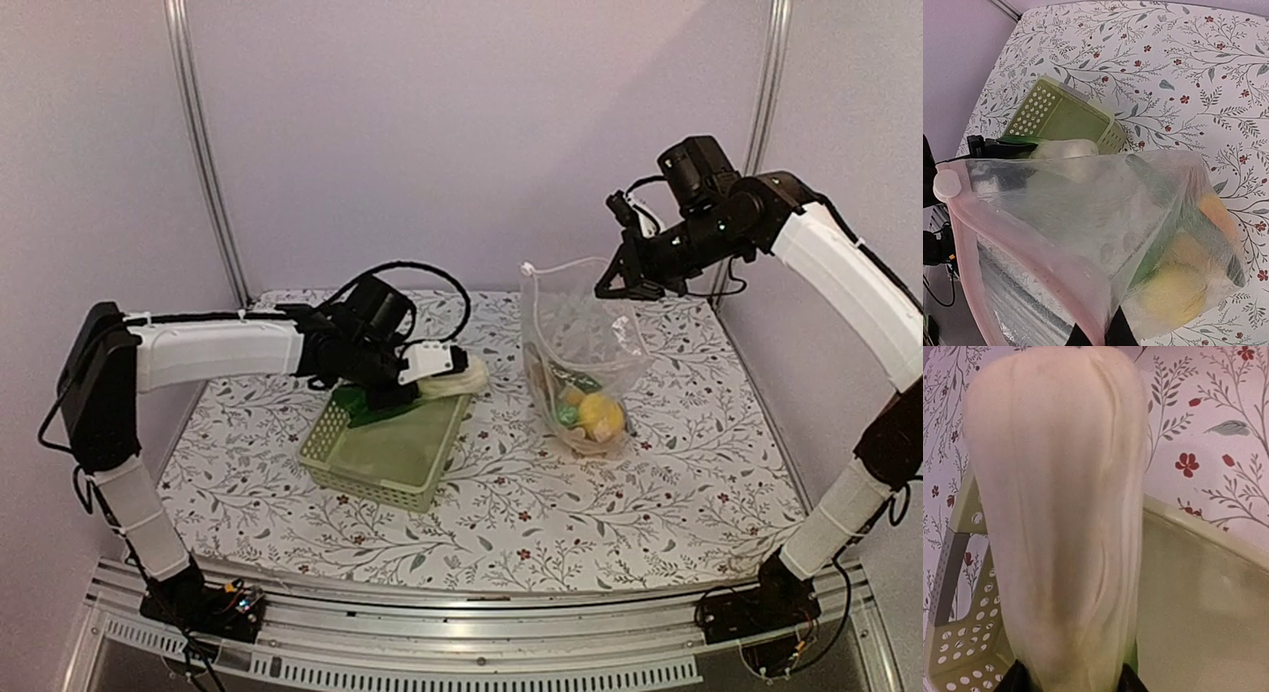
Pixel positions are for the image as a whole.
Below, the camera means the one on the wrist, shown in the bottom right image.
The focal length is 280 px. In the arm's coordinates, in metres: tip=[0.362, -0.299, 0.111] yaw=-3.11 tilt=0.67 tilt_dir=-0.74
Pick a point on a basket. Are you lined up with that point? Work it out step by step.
Basket: at (967, 660)
Spot straight below the gripper: (1070, 675)
Gap right in the picture ≈ -0.156 m
Gap up in the picture ≈ -0.066 m (as if seen from straight overhead; perspective puts the point's pixel above the landing spot)
Picture right, in the arm's axes = (cos(yaw), sin(yaw)) = (cos(-3.11), sin(-3.11)) = (-1.000, -0.032)
Picture up, in the arm's axes = (-sin(yaw), cos(yaw)) = (0.032, -1.000)
Move = gap right · picture right + gap up · picture up = -0.156 · (-1.000, -0.032) + (-0.066) · (0.032, -1.000) = (0.154, 0.071) m
Target = tip + move = (0.362, -0.299) + (0.154, 0.071) = (0.516, -0.228) m
Distance to move = √(0.154² + 0.071²) = 0.170 m
Lined up (within 0.02 m)? 0.170 ≥ 0.02, so no
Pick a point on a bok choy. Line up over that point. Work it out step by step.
Bok choy: at (1056, 523)
Spot straight below the gripper: (1070, 675)
Gap right in the picture ≈ 0.009 m (as if seen from straight overhead; perspective puts the point's pixel left of the landing spot)
Gap up in the picture ≈ 0.055 m
Picture right, in the arm's axes = (cos(yaw), sin(yaw)) = (cos(-3.11), sin(-3.11)) = (-1.000, -0.032)
Picture up, in the arm's axes = (-sin(yaw), cos(yaw)) = (0.032, -1.000)
Move = gap right · picture right + gap up · picture up = 0.009 · (-1.000, -0.032) + 0.055 · (0.032, -1.000) = (-0.007, -0.055) m
Target = tip + move = (0.362, -0.299) + (-0.007, -0.055) = (0.355, -0.354) m
Distance to move = √((-0.007)² + (-0.055)²) = 0.055 m
Lined up before the move (within 0.02 m)? 0.055 ≥ 0.02, so no
